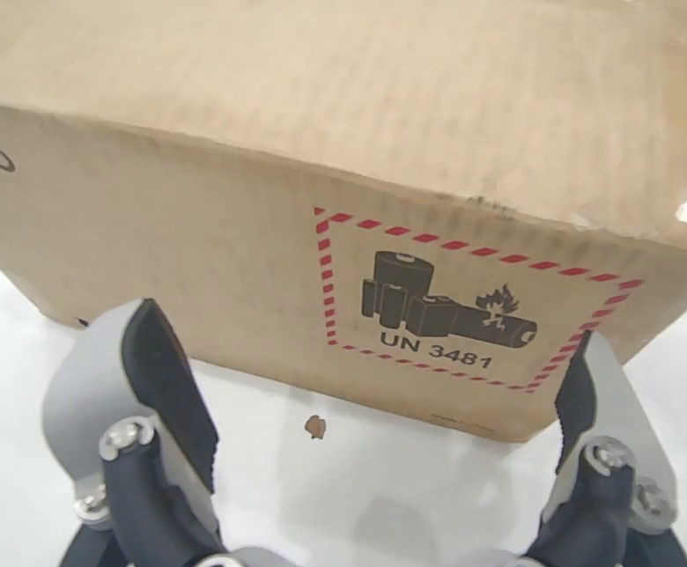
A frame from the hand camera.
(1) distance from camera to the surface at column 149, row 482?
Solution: 7.4 centimetres
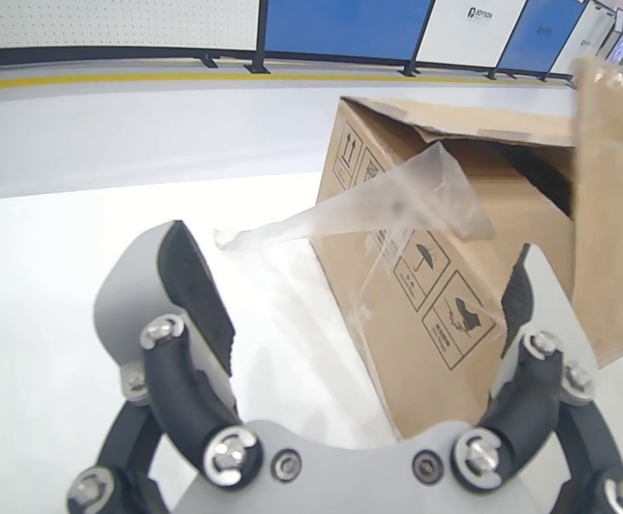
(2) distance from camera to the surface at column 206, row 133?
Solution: 160.6 centimetres
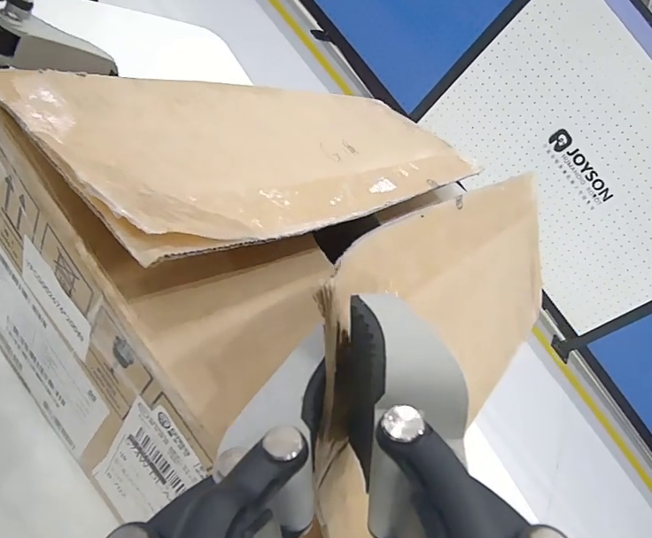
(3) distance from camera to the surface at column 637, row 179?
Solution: 186.0 centimetres
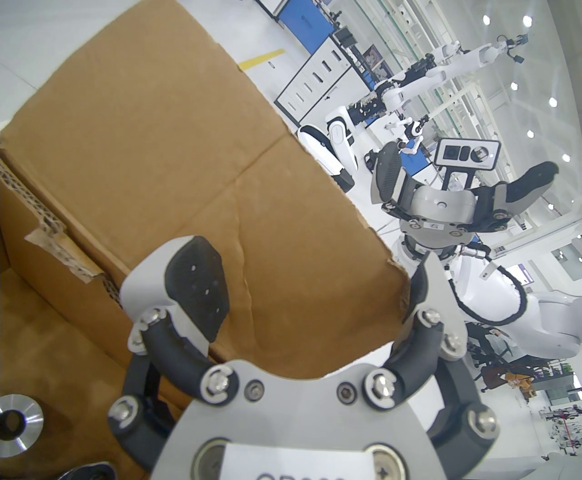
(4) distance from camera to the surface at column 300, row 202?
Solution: 12.1 centimetres
